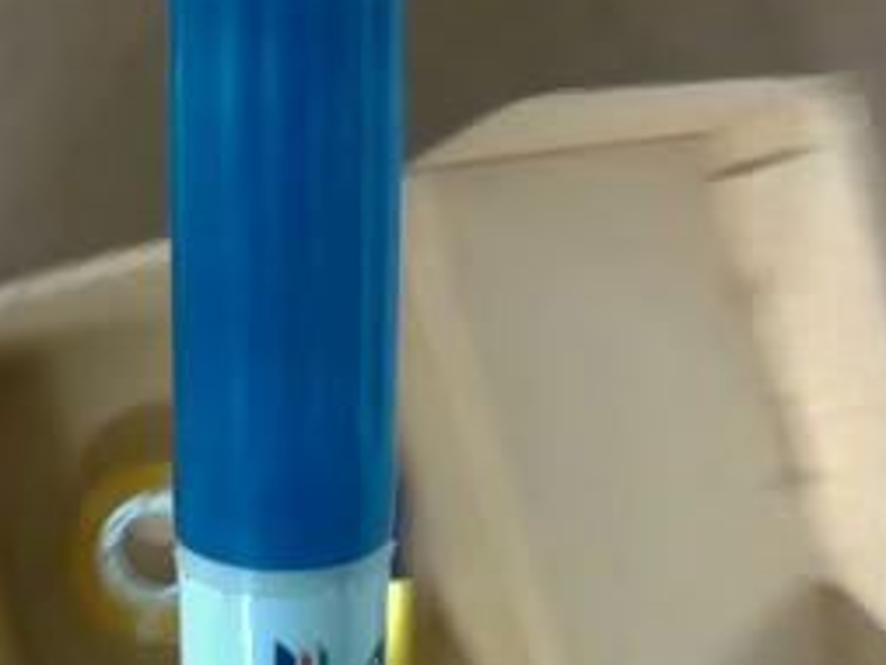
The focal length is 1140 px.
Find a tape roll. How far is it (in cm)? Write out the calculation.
Pixel: (120, 544)
Edge pixels: (124, 470), (124, 631)
Size in pixels = 631 - 470 = 161 px
Actual size ≈ 5.0 cm
Distance = focal length × actual size / size in pixels = 1140 × 5.0 / 161 = 35.4 cm
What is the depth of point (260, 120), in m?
0.070
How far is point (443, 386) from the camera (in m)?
0.278
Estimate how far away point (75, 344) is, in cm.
36.0
